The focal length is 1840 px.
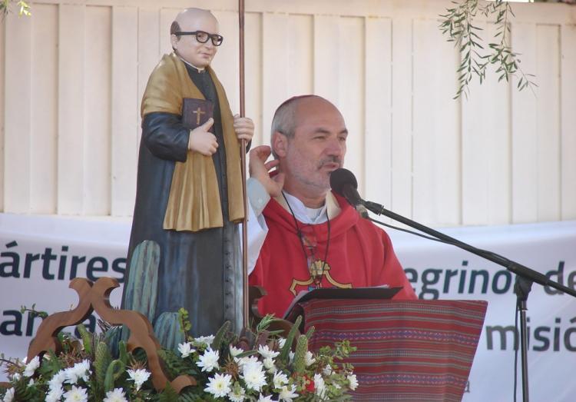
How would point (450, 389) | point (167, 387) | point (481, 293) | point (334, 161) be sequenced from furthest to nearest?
point (481, 293)
point (334, 161)
point (450, 389)
point (167, 387)

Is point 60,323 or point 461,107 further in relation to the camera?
point 461,107

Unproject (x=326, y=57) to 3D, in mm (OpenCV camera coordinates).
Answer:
(230, -868, 11125)

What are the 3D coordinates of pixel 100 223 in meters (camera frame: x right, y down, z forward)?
(-1.05, 0.12, 10.28)

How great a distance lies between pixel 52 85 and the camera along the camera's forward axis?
10539 millimetres

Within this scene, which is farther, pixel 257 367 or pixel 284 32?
pixel 284 32

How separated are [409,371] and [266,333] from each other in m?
1.22

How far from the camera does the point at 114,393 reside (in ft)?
15.7

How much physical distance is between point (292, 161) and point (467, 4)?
5.51 ft

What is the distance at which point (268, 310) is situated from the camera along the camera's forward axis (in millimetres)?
8109

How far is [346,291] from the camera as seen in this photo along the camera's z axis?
650 cm

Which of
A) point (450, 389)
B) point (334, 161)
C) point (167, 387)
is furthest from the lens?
point (334, 161)

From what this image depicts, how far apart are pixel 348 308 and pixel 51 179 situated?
4.33 metres

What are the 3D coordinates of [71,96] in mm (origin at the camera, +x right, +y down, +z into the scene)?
(-1241, -598, 10531)

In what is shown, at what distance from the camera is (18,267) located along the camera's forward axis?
9937mm

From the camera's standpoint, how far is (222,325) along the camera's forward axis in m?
5.46

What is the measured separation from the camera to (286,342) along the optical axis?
5297 millimetres

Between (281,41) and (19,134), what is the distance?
5.53 ft

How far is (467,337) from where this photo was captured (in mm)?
6559

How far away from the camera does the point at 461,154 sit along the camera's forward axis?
1146cm

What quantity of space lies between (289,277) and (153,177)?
2968mm

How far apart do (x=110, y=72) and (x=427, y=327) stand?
4.60 meters
